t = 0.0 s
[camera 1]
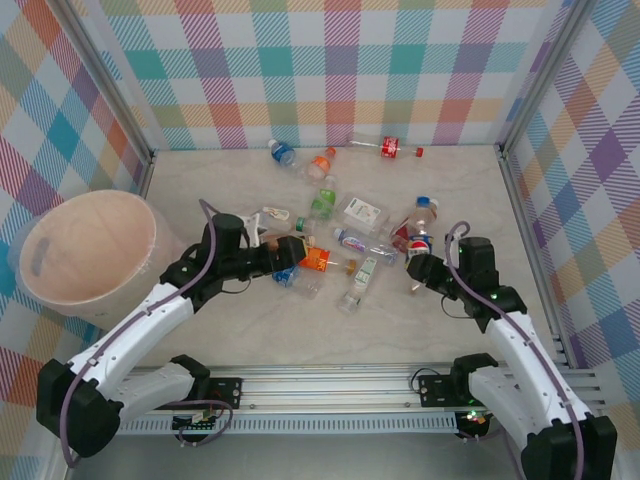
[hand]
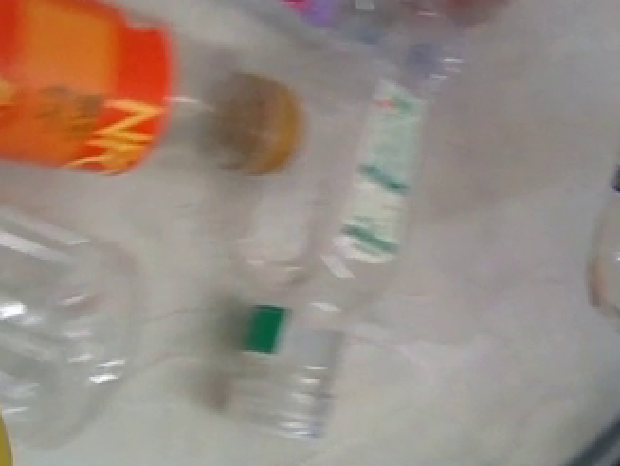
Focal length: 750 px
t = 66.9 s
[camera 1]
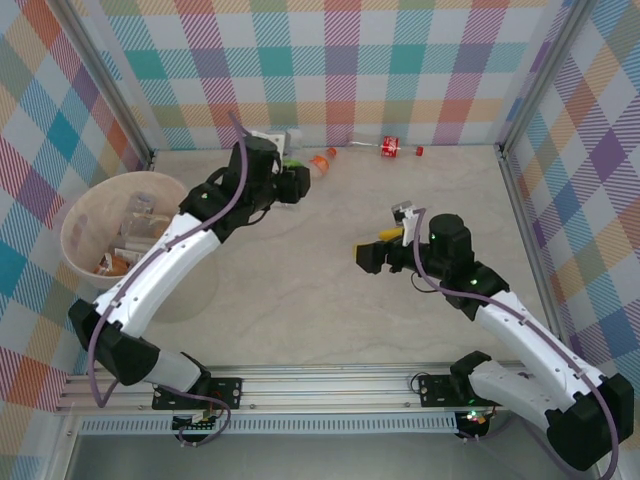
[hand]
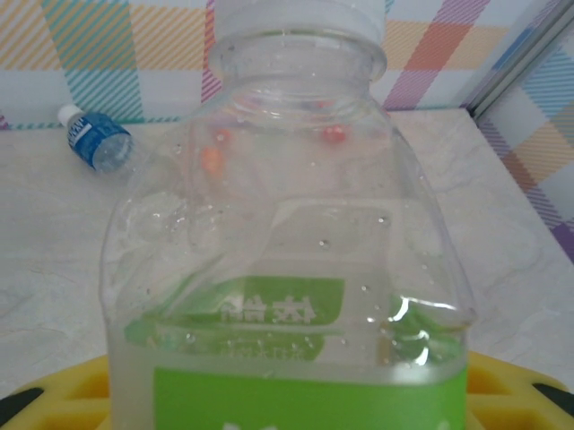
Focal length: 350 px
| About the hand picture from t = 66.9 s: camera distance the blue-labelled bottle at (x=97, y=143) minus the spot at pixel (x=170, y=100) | -10.5 cm |
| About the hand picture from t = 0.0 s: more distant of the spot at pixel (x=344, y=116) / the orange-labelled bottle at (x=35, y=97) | the spot at pixel (x=344, y=116) |
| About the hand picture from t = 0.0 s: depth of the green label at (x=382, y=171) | 30.7 cm |
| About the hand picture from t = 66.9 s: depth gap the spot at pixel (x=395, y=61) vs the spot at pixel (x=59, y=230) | 17.8 cm |
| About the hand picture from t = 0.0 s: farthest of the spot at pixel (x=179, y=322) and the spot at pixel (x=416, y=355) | the spot at pixel (x=416, y=355) |
